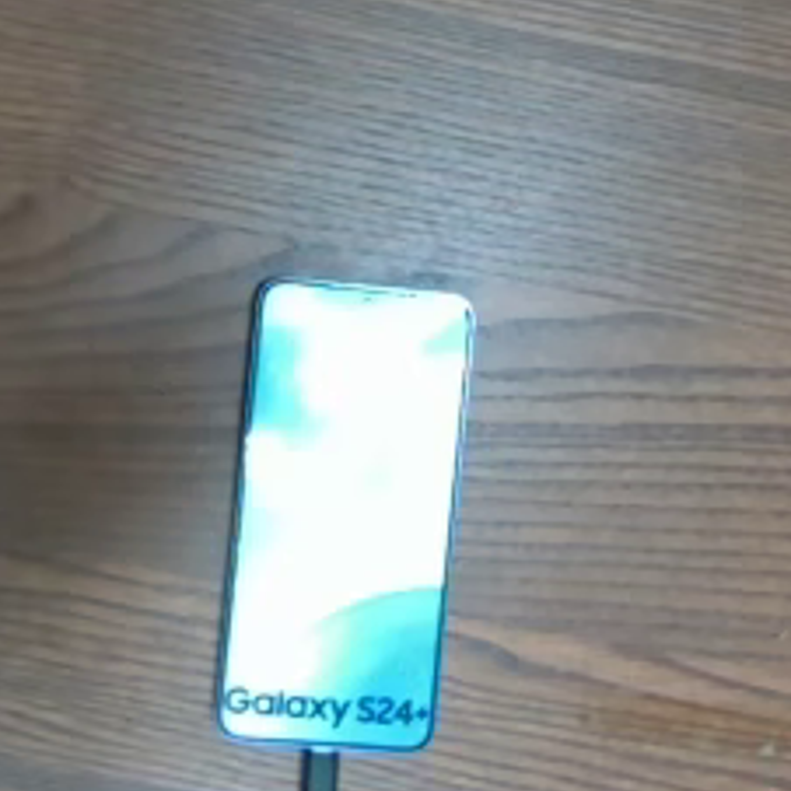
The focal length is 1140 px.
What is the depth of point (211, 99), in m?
0.400
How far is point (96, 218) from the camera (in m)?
0.395
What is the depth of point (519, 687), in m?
0.402
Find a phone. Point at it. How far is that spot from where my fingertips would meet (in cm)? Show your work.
Where the fingertips would meet: pixel (288, 646), depth ~ 9.5 cm
Phone: pixel (358, 362), depth ~ 39.2 cm
Ahead = object depth - fingertip depth = 39.2 - 9.5 = 29.7 cm
Right of the fingertips ~ 2.1 cm
Down from the fingertips ~ 0.7 cm
Total distance = sqrt(ahead**2 + right**2 + down**2) = sqrt(29.7**2 + 2.1**2 + 0.7**2) = 29.8 cm
